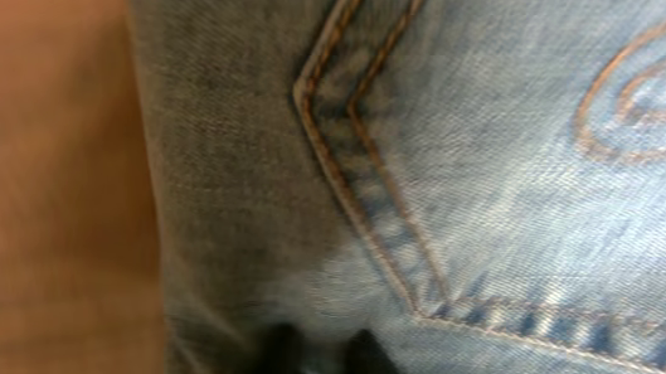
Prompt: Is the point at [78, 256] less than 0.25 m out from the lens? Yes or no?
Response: yes

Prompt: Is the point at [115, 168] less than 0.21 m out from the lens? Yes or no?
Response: yes

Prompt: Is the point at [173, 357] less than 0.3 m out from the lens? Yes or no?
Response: yes

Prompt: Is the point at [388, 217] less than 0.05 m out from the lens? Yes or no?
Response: no

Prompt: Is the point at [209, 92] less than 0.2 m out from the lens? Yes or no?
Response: yes

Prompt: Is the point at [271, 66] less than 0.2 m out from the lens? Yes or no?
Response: yes

